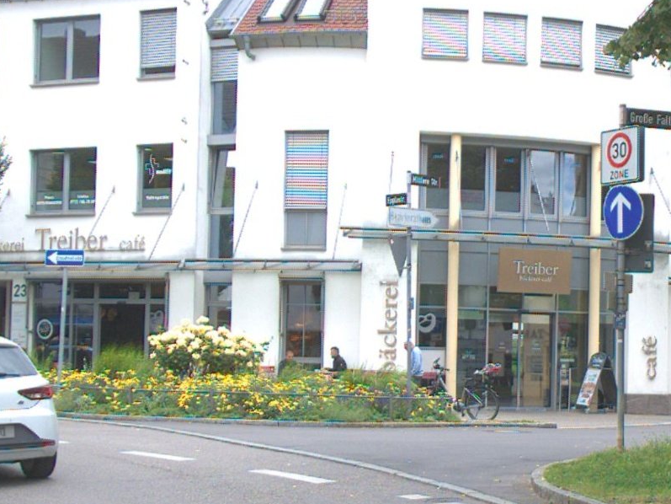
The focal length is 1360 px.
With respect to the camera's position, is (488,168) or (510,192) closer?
(488,168)

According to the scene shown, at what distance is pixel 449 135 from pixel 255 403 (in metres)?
11.5

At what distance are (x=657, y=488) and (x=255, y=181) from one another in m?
22.9

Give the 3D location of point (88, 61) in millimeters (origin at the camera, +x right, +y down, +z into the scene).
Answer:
(-6719, -4957, 38596)

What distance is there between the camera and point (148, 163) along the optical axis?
3469cm

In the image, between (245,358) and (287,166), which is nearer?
(245,358)

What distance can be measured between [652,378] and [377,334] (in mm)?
7090

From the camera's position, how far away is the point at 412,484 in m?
13.6

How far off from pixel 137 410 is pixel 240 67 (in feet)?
41.5

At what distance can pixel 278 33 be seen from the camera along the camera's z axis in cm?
3310

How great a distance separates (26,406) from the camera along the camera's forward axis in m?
13.2

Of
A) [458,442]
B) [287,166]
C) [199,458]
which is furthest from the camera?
[287,166]

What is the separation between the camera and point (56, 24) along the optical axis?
120 feet

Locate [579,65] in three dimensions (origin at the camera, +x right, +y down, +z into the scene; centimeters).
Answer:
(594, -434, 3297)

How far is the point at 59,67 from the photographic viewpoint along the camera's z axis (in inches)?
1477

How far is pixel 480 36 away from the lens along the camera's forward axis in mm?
32448

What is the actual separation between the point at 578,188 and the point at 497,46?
6.38 meters

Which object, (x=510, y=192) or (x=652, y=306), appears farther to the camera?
(x=510, y=192)

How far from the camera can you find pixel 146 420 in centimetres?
2266

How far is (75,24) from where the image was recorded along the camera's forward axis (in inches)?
1432

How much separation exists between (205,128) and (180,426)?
45.7 ft

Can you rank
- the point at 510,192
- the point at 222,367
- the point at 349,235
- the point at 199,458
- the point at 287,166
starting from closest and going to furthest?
the point at 199,458, the point at 222,367, the point at 349,235, the point at 287,166, the point at 510,192

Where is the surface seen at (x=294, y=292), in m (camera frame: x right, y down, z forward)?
(-1.06, 1.02, 36.05)
